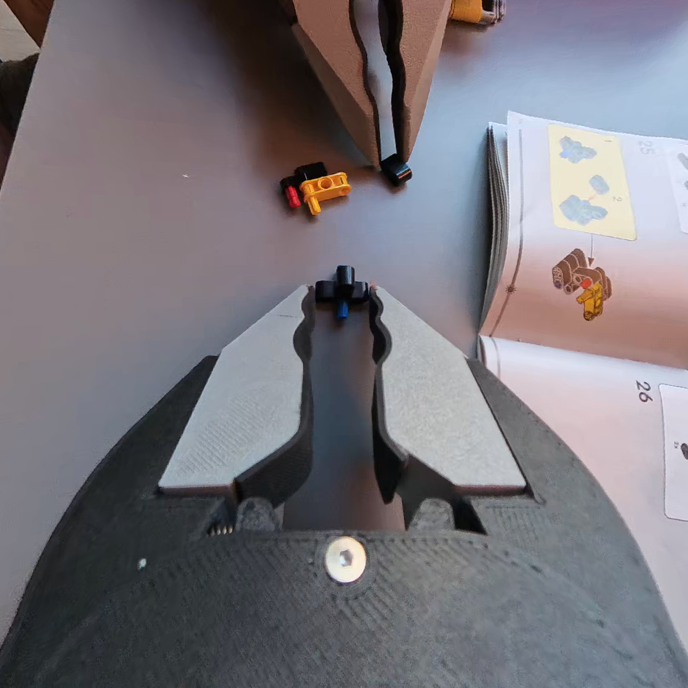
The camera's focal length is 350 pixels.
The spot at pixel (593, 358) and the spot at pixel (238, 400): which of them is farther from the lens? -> spot at pixel (593, 358)
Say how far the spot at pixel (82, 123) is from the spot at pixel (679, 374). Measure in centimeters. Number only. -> 30.1
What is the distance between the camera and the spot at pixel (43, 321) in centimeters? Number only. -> 14.0
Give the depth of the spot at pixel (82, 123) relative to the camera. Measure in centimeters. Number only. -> 15.7
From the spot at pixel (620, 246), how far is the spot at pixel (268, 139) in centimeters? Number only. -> 16.8
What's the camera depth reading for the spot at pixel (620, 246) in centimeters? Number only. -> 14.5
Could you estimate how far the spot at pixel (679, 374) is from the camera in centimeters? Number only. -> 15.8
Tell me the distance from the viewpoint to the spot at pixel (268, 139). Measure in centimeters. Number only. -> 16.5
